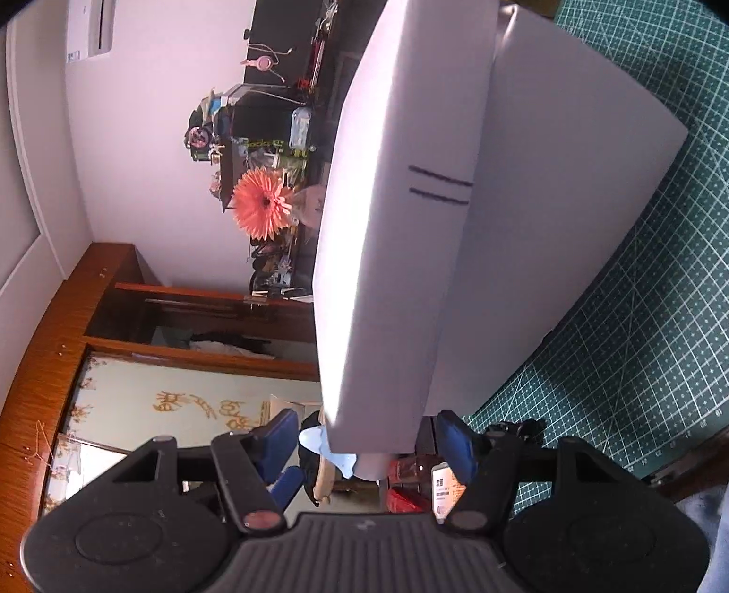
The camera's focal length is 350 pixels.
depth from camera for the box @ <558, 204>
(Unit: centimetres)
12.9 centimetres
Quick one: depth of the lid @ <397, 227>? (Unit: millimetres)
88 millimetres
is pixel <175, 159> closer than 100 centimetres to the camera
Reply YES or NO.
NO
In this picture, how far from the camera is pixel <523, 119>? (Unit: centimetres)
10.4 centimetres
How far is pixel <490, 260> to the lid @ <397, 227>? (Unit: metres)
0.080 metres
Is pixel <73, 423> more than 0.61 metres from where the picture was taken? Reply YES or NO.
YES
